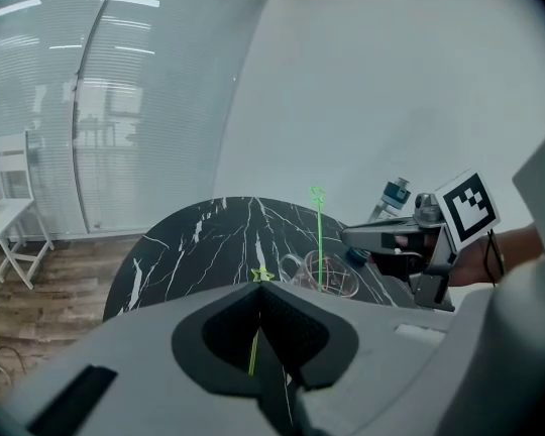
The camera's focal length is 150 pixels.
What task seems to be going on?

Handheld grippers seem to be putting thin green sticks with star-shaped tops into a clear container.

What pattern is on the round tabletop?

White marble-like veins on black

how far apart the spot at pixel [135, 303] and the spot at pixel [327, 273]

about 30.9 cm

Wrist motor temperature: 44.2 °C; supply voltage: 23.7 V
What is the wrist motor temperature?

44.2 °C

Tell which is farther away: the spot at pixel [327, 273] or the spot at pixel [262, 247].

the spot at pixel [262, 247]

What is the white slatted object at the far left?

It looks like a white folding chair.

